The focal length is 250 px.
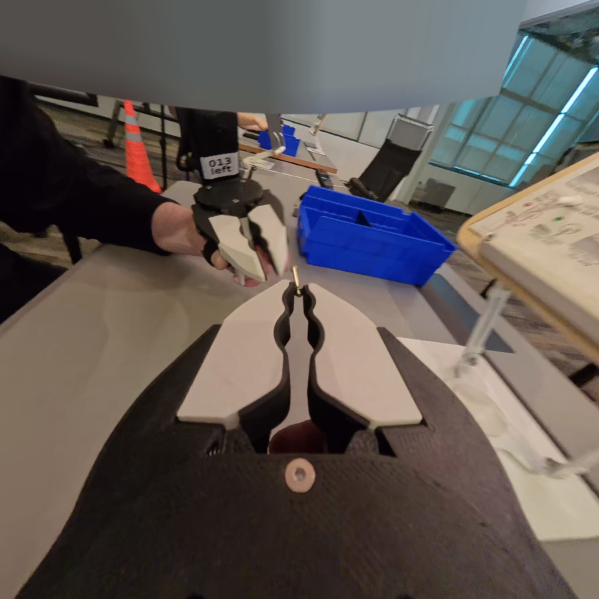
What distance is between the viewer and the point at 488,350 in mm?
423

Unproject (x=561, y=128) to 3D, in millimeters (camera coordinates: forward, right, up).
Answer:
(4576, 4769, 3116)

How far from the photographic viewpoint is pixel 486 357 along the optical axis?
15.91 inches

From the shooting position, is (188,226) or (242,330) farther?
(188,226)

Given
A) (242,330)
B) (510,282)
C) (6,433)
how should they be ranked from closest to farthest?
(242,330) < (6,433) < (510,282)

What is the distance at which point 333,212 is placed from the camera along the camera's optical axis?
2.083ft

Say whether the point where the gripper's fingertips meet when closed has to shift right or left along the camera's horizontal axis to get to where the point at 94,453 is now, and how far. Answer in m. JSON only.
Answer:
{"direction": "left", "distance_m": 0.152}

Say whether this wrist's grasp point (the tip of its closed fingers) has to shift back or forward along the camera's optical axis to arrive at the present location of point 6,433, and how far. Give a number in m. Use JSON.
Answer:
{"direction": "forward", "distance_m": 0.036}

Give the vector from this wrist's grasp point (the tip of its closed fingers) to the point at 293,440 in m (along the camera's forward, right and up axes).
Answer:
(0.062, -0.006, -0.124)

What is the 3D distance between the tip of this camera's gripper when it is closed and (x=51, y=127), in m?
0.429

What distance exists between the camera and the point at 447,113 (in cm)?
428.9

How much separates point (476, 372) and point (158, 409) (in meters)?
0.415

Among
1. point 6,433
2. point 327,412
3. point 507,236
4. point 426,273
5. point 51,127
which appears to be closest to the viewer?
point 327,412

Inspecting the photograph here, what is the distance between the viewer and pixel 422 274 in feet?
1.711

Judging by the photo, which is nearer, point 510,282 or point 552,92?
point 510,282

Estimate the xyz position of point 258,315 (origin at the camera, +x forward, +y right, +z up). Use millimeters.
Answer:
(101, -16, -6)

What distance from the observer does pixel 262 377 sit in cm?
7.5

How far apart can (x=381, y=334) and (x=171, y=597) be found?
0.260 ft

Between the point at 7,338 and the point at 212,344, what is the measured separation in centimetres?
28.4

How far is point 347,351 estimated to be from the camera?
3.33 inches

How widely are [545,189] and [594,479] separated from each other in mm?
329

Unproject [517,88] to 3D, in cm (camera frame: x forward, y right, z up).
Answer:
(420.7, 364.3, 353.3)

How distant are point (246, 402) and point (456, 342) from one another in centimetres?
44.6

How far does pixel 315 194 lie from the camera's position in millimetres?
608

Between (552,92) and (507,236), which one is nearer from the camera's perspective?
(507,236)

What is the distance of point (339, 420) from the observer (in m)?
0.069

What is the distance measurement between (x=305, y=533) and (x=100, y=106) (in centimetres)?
555.4
